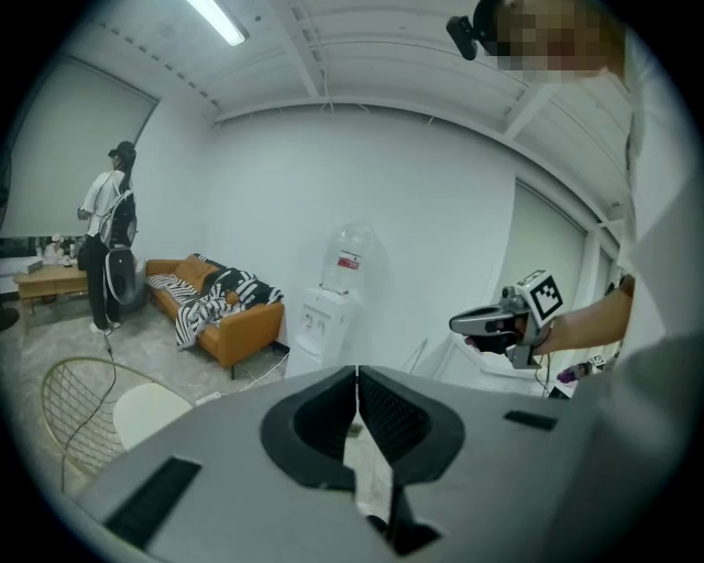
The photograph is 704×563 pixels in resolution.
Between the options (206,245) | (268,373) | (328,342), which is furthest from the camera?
(206,245)

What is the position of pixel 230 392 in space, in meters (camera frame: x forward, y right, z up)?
(0.903, -0.888, -0.793)

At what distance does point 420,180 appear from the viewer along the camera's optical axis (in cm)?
125.5

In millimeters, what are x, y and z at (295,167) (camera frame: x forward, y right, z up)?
(1442, -594, 1168)

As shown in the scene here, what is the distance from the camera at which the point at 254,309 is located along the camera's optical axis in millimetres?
1212

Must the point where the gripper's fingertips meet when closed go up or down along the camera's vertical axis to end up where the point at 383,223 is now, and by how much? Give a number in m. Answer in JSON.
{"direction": "up", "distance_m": 0.548}

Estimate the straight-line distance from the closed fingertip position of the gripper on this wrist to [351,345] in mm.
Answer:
1462

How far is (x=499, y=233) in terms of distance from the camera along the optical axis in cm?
116.0

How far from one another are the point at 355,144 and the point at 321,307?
1525mm

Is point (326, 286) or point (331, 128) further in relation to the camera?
point (331, 128)

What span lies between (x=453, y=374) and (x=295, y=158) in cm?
246.9

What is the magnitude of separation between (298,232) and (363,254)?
0.712 metres

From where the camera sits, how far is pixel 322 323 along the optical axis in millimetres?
1101

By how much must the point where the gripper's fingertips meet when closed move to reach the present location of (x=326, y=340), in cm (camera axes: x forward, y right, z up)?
(98.2, -19.7, -34.5)

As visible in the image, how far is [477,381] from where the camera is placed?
813 millimetres

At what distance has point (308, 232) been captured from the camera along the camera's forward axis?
4.795 feet

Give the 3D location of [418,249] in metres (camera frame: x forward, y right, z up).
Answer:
(1.309, 0.536, 0.276)

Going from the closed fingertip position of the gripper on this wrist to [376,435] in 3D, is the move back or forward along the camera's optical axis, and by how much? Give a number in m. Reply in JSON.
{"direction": "back", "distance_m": 0.031}

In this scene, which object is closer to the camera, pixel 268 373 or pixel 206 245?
pixel 268 373

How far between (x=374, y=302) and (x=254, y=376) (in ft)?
3.929

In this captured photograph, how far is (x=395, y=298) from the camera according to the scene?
4.505 ft

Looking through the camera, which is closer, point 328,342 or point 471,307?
point 328,342

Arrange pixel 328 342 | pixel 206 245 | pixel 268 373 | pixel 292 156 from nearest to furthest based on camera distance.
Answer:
pixel 328 342
pixel 268 373
pixel 292 156
pixel 206 245

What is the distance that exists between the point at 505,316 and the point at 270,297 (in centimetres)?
164.1

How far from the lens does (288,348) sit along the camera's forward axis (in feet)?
5.228

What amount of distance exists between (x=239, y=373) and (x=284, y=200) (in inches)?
64.20

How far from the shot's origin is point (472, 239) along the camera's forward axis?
1217 millimetres
